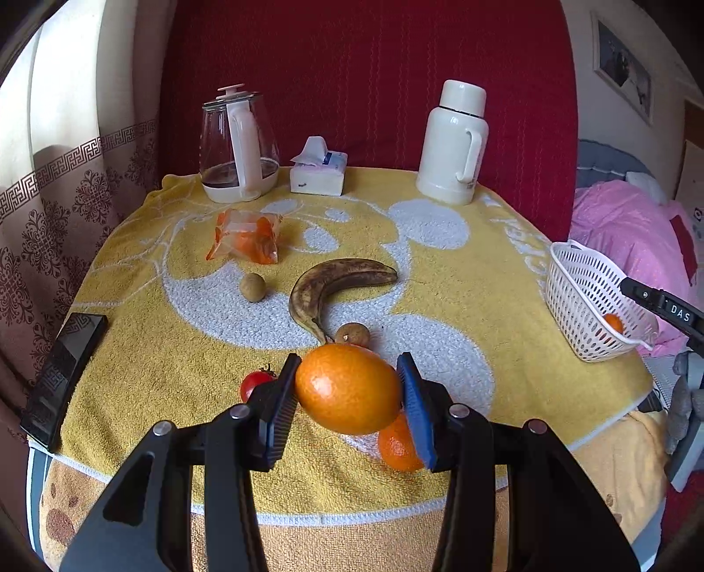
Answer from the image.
Input: farther from camera: the point at column 277, row 97 than the brown fruit at column 352, row 335? (Y/N)
Output: Y
Input: Give me the depth of the point at column 484, row 282. [millimetres] Just the number.
Output: 304
Input: camera to the dark banana at column 335, row 282 distance pls
[millimetres] Just the number.
Output: 258
Input: The basket at column 572, row 282 is less than 110 mm from camera, true? (Y/N)
Output: N
